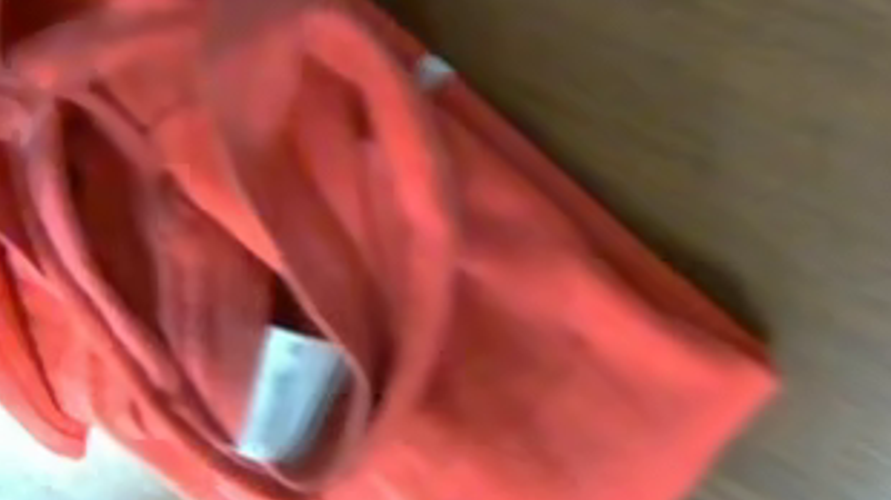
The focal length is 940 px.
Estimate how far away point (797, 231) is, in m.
0.242
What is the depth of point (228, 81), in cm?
21.9
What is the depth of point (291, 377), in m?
0.234
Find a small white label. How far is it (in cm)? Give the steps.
Position in the image: (297, 389)
Edge pixels: (250, 389), (325, 410)
Size in the image = sqrt((325 - 250)^2 + (410 - 389)^2) = 78 px
Physical size ≈ 2.0 cm
Distance from the camera = focal length * physical size / size in the image = 940 * 2.0 / 78 = 24.1 cm
